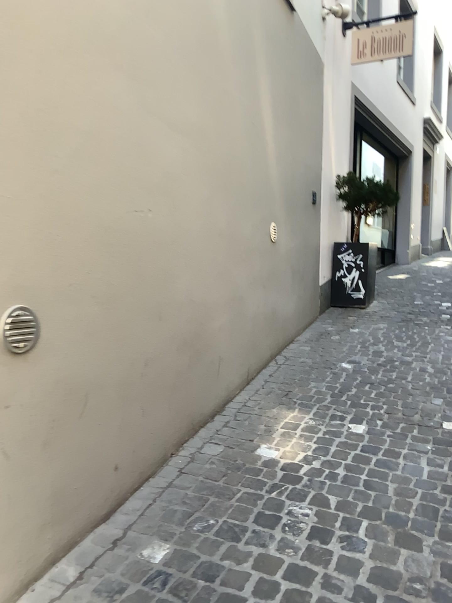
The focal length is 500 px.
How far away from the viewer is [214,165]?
286 centimetres

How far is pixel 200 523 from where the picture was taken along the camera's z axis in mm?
1943

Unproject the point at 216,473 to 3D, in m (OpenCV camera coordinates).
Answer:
(-0.05, 0.80, 2.31)

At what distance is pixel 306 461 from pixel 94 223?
1.45 meters

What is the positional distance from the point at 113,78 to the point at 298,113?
3.04 metres

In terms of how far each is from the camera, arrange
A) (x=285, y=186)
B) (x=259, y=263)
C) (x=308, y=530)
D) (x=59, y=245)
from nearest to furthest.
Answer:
(x=59, y=245)
(x=308, y=530)
(x=259, y=263)
(x=285, y=186)

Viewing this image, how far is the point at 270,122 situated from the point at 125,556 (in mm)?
3053

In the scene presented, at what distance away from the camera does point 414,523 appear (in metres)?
1.90

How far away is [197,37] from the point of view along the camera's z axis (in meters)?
2.60

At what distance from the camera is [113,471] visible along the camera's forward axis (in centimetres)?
204

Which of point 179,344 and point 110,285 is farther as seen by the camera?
point 179,344

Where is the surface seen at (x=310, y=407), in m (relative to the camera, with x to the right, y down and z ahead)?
(0.50, 0.64, 3.00)

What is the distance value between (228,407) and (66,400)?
146 cm

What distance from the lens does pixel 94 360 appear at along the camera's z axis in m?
1.91

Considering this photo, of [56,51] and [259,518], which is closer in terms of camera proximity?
[56,51]

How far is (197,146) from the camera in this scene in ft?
8.71

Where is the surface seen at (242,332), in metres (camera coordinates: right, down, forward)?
(0.10, 0.22, 3.38)

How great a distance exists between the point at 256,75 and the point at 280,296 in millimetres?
1677

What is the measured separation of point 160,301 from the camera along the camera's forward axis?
2.37 metres

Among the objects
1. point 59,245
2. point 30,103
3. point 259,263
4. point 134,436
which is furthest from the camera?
point 259,263

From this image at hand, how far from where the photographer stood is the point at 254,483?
221 centimetres

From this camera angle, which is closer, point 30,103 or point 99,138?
point 30,103

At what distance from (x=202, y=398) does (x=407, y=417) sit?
3.76 ft
